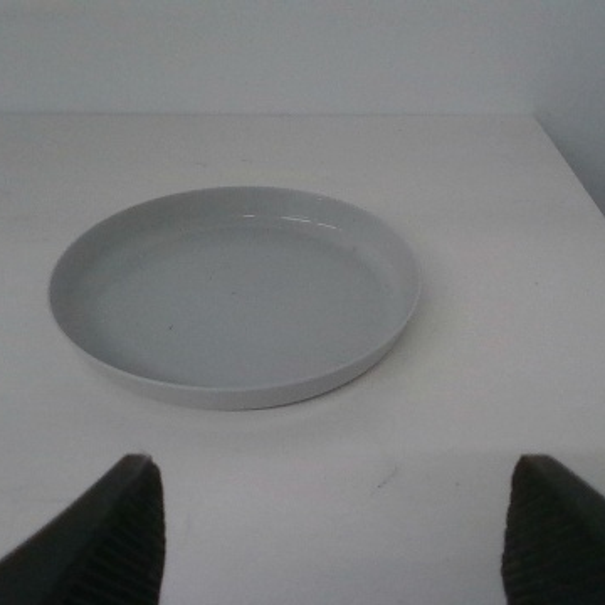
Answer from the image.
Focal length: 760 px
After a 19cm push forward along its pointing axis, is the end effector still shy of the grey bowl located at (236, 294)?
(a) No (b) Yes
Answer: b
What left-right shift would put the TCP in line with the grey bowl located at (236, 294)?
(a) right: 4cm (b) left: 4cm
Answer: b
